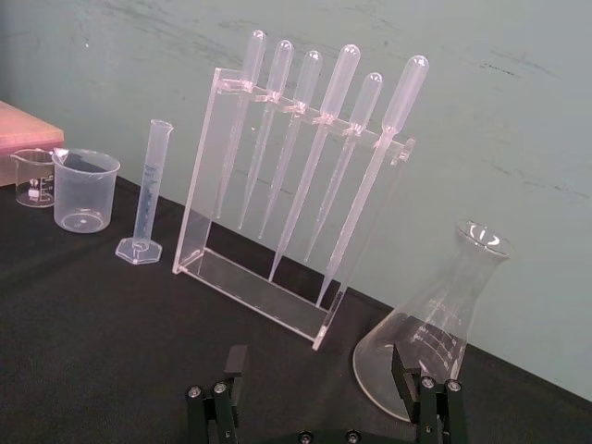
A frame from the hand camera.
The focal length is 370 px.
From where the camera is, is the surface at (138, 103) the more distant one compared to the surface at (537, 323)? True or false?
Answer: true
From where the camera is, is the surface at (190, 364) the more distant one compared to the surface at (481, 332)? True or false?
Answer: false
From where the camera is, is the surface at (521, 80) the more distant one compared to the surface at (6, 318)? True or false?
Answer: true
